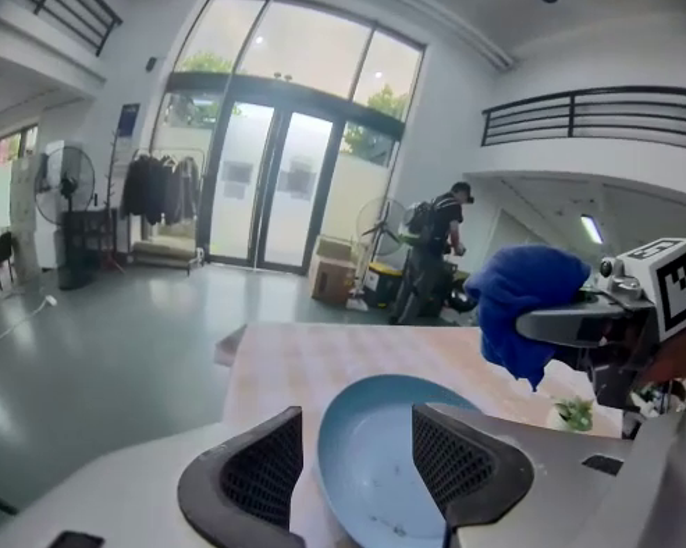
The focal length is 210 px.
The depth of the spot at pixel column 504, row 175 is 256 cm.
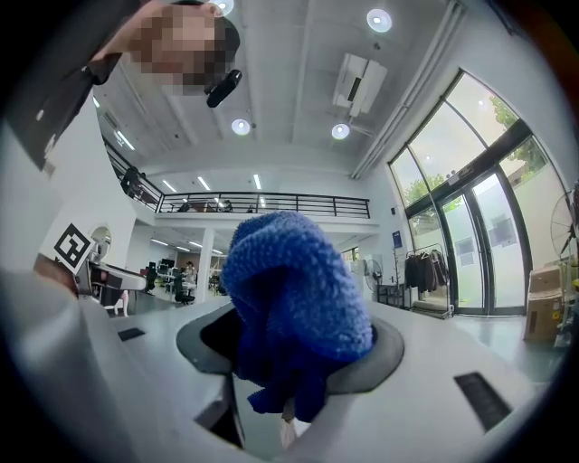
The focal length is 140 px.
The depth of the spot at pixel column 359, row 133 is 393 cm.
